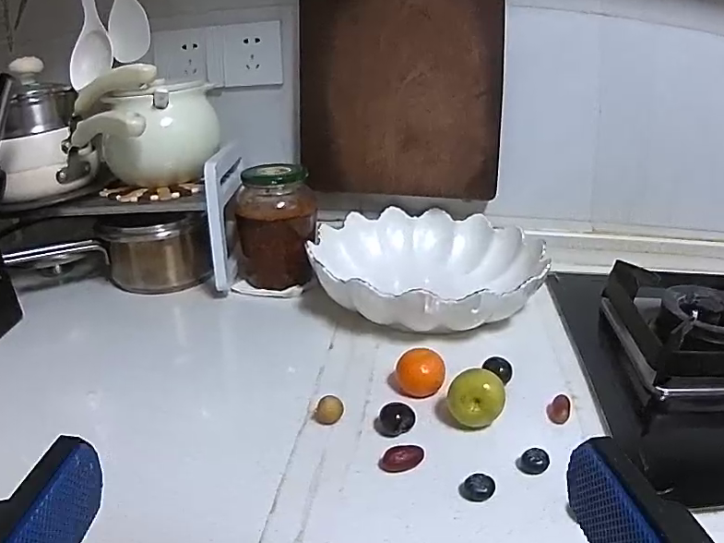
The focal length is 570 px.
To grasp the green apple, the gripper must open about 0.05 m.
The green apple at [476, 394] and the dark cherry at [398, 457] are 0.08 m apart.
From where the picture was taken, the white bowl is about 0.74 m away.
